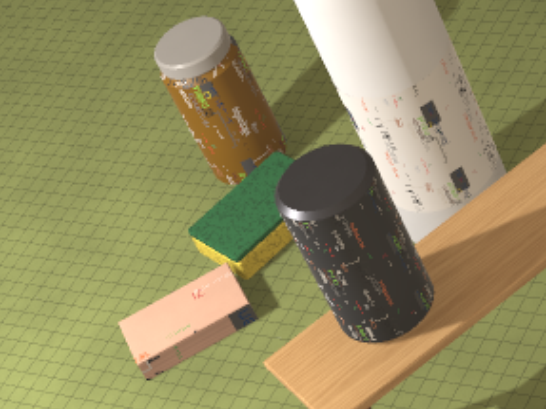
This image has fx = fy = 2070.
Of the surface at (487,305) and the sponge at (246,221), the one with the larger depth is the sponge at (246,221).
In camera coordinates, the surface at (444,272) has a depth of 1.35 m.
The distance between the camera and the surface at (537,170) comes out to 1.39 m.
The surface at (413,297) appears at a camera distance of 1.31 m.
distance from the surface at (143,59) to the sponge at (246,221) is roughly 0.31 m
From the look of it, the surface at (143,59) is 1.86 m from the camera.
